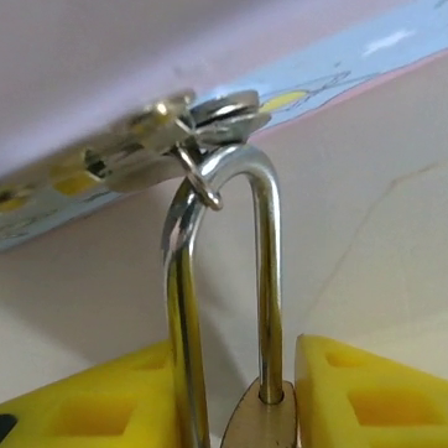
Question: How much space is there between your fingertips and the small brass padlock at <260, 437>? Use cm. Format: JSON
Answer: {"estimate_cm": 1.4}

